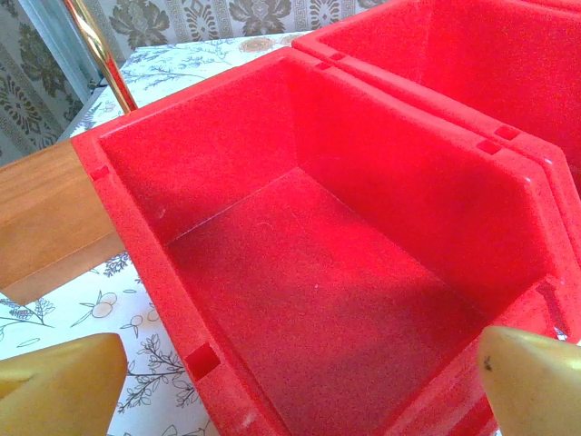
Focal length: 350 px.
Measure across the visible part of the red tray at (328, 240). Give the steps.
Actual span ≈ 12.4 cm
Opposite edges: (170, 333), (544, 172)
Span in the image = √((544 − 170)² + (333 − 172)²) = 407 px
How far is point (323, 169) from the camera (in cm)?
21.4
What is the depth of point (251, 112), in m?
0.19
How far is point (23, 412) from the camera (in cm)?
6.2
